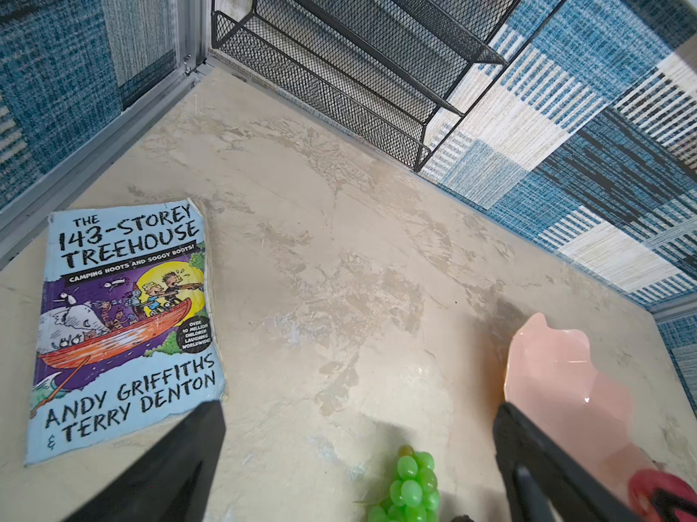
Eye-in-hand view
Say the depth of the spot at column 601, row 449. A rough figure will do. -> Maybe 16 in.
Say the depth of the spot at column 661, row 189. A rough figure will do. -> Maybe 21 in.
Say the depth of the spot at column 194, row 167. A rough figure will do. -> Maybe 15 in.
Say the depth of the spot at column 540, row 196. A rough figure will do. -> Maybe 23 in.
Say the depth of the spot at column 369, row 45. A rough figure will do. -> Maybe 18 in.
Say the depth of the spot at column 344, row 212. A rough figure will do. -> Maybe 18 in.
